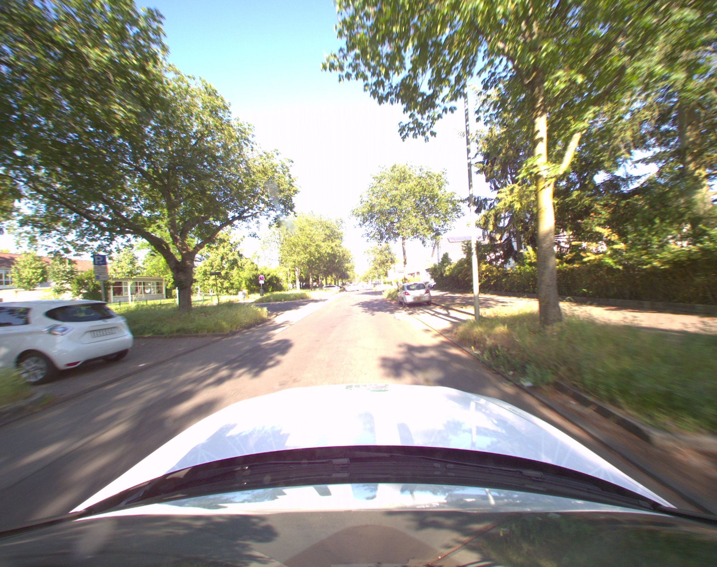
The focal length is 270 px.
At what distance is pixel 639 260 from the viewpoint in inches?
349

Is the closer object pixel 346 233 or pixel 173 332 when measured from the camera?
pixel 173 332

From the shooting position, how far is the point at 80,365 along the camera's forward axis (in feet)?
17.5

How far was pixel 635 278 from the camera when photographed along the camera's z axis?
10.6 metres

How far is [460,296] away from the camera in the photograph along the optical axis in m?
18.7

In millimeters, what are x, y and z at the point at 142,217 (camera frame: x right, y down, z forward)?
(-11504, -3318, 13945)

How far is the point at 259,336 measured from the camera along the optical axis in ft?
28.6

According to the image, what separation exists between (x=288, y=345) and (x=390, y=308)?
31.5 feet

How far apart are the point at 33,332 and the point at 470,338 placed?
8.92 m

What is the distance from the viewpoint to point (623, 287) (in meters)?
9.82

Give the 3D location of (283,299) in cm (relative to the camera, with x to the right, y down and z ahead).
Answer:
(-841, 182, 2832)

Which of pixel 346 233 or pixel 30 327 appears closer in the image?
pixel 30 327

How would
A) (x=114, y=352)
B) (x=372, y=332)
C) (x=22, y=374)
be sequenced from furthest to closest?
1. (x=372, y=332)
2. (x=114, y=352)
3. (x=22, y=374)

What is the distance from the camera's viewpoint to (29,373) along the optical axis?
13.1 feet

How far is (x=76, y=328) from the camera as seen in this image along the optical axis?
208 inches

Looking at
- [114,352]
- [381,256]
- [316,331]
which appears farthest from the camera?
[381,256]

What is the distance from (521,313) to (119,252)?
18.7m

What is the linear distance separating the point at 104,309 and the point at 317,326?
5.77 meters

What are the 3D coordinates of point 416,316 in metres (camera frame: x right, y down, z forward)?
(2.39, 1.54, 12.09)

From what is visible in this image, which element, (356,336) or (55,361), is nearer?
(55,361)

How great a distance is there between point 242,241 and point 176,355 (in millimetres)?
30118

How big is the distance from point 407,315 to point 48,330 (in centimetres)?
1116

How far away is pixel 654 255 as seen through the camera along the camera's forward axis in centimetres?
847
